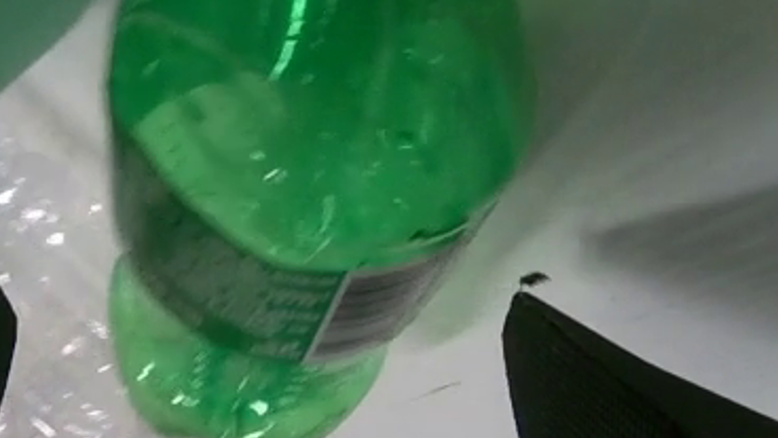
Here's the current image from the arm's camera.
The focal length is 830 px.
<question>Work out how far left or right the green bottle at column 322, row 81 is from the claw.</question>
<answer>right by 0.010 meters</answer>
